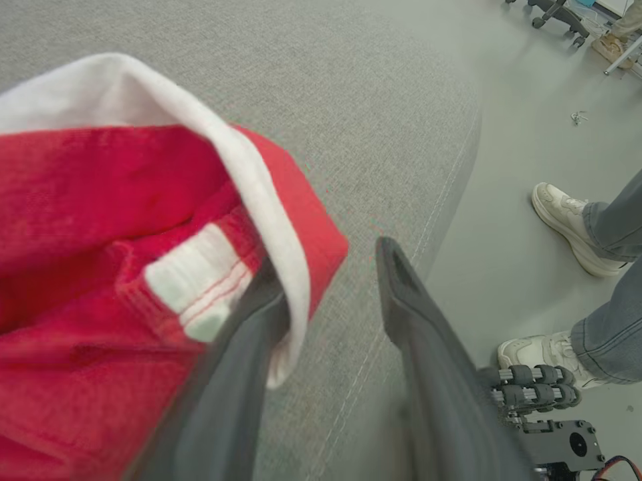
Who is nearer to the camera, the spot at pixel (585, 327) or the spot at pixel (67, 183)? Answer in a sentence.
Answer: The spot at pixel (67, 183) is in front.
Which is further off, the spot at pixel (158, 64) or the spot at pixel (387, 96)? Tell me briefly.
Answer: Farther: the spot at pixel (387, 96)
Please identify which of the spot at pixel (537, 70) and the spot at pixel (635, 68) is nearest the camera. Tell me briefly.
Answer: Looks like the spot at pixel (537, 70).
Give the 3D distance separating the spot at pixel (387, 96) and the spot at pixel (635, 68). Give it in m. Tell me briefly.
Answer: Around 2.797 m, point to point.
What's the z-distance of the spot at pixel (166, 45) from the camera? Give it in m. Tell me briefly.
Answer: 0.204 m from the camera.
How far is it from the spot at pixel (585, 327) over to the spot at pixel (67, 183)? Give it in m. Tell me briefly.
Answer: Best guess: 0.690 m.
